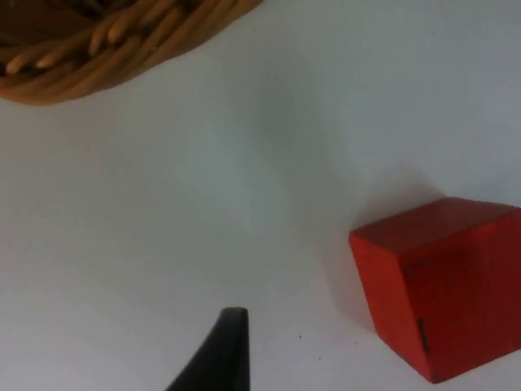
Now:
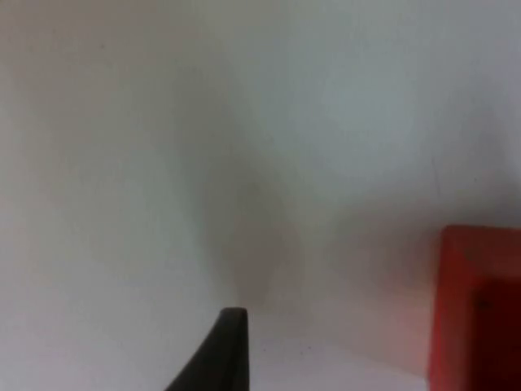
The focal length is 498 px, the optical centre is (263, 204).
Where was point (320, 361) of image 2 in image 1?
[307, 291]
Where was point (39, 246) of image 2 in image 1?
[115, 220]
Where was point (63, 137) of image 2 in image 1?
[128, 147]
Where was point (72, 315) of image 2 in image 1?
[138, 266]
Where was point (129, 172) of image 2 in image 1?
[171, 168]
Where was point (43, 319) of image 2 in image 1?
[119, 270]
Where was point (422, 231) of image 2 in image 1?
[369, 196]
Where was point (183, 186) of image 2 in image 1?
[207, 175]
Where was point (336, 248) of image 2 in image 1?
[311, 211]
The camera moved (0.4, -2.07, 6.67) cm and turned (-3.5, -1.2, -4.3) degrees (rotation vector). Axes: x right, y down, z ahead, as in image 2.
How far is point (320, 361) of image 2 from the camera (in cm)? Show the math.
In image 1: (307, 291)
Lens distortion: small
With the camera's turn undone = (307, 291) rotated by (3.5, 1.2, 4.3) degrees = (312, 264)
Shift in y = 264 - 361 = -97 px
Pixels from centre = 264 - 204 = 60 px
Depth = (focal length * move down - pixels from centre * move ahead) / shift = (498 * (-2.07) - 60 * 6.67) / (-97) = (-1030.86 - 400.2) / (-97) = -1431.06 / (-97) = 14.8 cm
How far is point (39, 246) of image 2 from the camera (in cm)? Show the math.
In image 1: (115, 220)
Lens distortion: small
With the camera's turn undone = (115, 220) rotated by (3.5, 1.2, 4.3) degrees = (127, 179)
Shift in x = 127 - 39 = 88 px
Pixels from centre = 127 - 263 = -136 px
Depth = (focal length * move right - pixels from centre * move ahead) / shift = (498 * 0.4 - (-136) * 6.67) / 88 = (199.2 - (-907.12)) / 88 = 1106.32 / 88 = 12.6 cm
